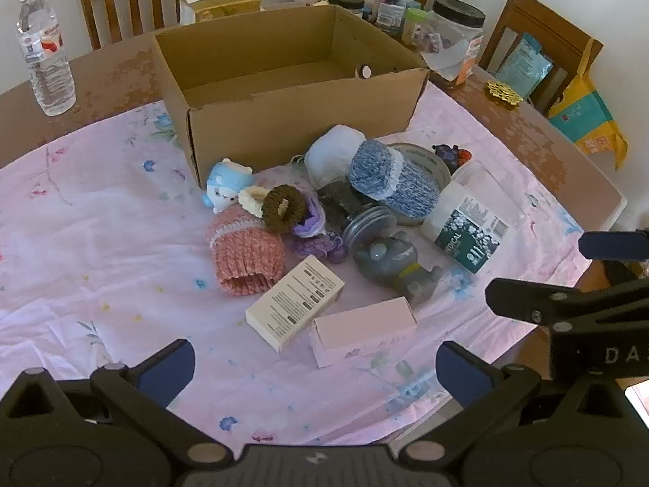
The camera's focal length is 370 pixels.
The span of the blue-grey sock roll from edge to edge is 4 cm.
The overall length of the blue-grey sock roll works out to 8 cm.
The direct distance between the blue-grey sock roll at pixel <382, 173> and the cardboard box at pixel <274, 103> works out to 13 cm.
